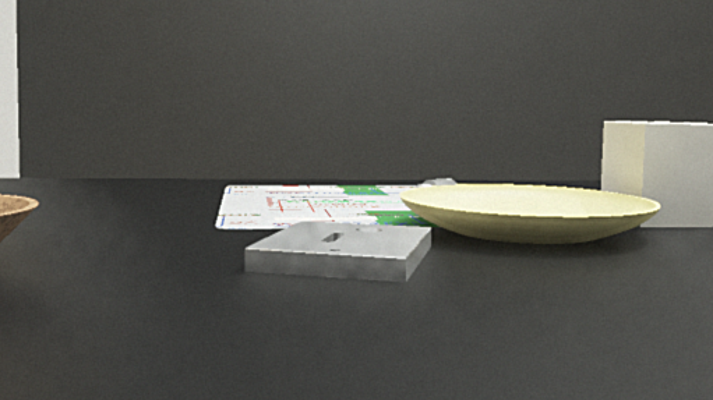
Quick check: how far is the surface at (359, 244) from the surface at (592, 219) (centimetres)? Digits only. 14
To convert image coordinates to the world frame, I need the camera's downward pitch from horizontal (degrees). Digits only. 7
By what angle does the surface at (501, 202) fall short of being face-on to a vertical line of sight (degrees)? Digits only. 29
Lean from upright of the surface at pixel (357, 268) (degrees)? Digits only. 0
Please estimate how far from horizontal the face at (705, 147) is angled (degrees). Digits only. 90
